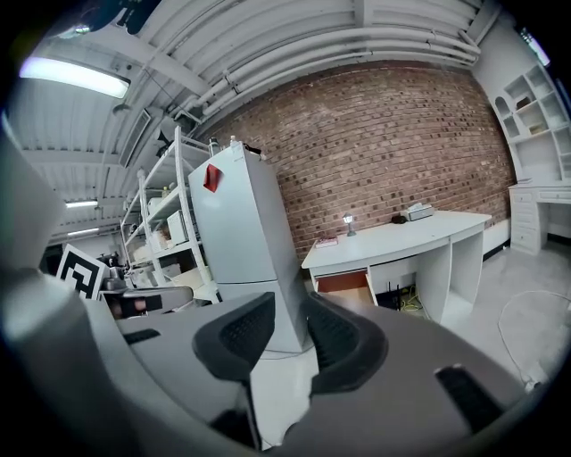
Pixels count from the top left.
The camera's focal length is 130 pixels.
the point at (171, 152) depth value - 34 in
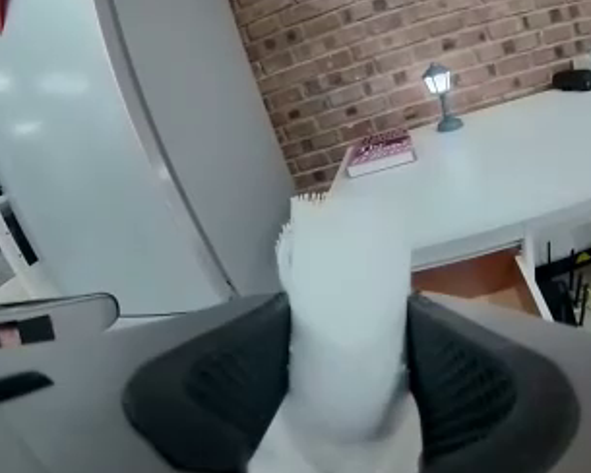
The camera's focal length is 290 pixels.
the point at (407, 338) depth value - 4 in
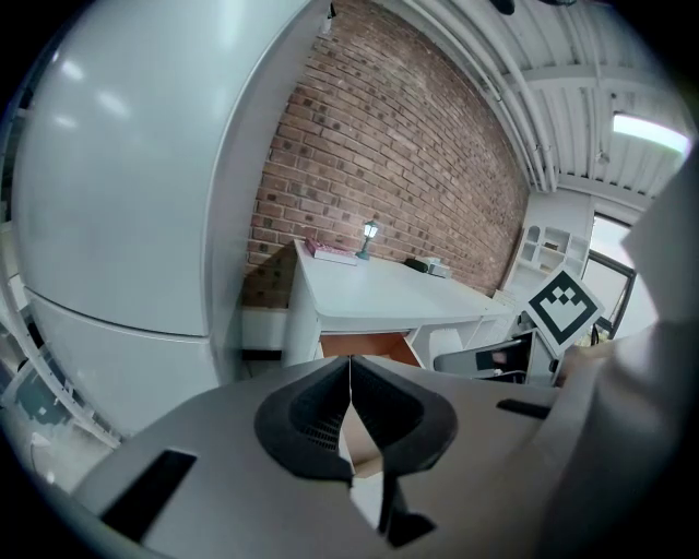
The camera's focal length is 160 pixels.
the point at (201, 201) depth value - 5 in
